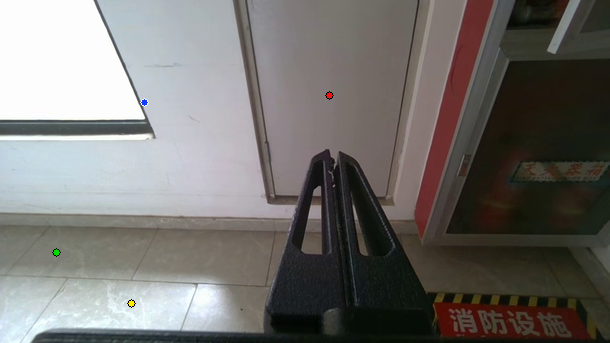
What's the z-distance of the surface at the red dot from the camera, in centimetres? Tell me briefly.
Around 108.9 cm.

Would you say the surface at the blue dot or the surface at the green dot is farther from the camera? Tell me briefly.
That's the surface at the green dot.

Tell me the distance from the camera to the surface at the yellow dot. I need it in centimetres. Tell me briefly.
Depth: 128.4 cm.

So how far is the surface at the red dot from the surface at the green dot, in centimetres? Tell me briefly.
Just about 152.4 cm.

